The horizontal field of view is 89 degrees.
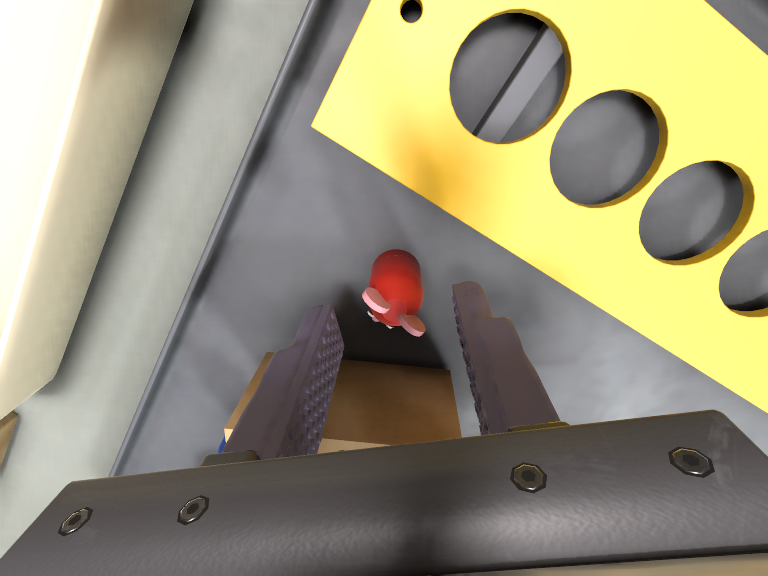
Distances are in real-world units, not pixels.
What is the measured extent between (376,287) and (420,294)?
1.9 centimetres

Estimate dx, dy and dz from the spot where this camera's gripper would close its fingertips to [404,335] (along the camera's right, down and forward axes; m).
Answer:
(0.006, 0.014, 0.053)

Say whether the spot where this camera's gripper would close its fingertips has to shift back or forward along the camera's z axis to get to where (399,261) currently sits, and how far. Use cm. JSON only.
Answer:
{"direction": "forward", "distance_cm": 1.9}

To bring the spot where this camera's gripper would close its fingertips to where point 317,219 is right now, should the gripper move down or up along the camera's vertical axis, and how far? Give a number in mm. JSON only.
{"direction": "up", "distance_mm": 43}

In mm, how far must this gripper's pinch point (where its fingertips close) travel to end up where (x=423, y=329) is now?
13

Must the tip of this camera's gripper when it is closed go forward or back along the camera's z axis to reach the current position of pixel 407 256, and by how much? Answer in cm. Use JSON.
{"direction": "forward", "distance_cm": 2.7}

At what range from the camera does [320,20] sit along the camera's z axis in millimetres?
145

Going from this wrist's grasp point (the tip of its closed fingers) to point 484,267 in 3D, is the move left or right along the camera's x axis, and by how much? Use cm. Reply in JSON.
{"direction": "right", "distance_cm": 4.3}

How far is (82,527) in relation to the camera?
0.062m

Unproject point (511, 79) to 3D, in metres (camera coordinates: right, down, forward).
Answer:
(0.047, -0.077, 0.146)

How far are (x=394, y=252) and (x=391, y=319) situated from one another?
0.038m

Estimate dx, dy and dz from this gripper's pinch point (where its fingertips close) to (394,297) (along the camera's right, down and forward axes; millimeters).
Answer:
(0, -7, 1)

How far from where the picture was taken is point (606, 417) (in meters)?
0.222

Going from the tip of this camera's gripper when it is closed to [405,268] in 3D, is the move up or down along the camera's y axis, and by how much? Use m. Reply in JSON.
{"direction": "up", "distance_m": 0.019}

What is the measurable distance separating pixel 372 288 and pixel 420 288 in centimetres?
2.1

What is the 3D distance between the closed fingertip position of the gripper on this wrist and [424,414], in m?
0.057

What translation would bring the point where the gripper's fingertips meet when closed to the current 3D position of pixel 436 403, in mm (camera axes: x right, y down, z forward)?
(21, 44, 35)

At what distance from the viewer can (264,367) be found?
201mm

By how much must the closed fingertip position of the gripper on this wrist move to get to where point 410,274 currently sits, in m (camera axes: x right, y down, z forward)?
(0.006, -0.017, 0.010)

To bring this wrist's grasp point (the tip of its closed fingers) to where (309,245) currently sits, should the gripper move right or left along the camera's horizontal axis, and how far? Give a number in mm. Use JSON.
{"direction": "left", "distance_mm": 40}
